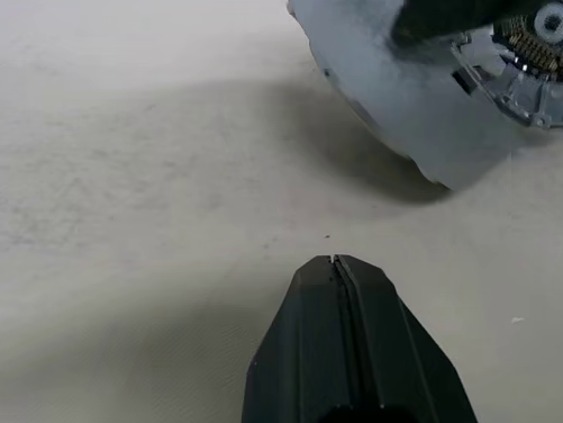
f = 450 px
How far back from the lens is point column 194, row 315?
Its depth is about 11.3cm.
How far does point column 116, row 385 sit from point column 194, row 315?
Somewhere around 2.5cm.
Of point column 182, row 347 and point column 184, row 170, which lies nearer to the camera?
Point column 182, row 347, it seems.
So how far away from us is point column 116, row 385 in this picture?
9.8cm.
Tell me how far into the scene point column 30, row 179 sits, measured from the camera.
Looks like 14.6cm.
closer to camera: point column 15, row 384 or point column 480, row 84?
Point column 15, row 384 is nearer.
Estimate, in the real 3D scene, the distance from point column 184, row 170 to point column 182, row 347.
6.9cm
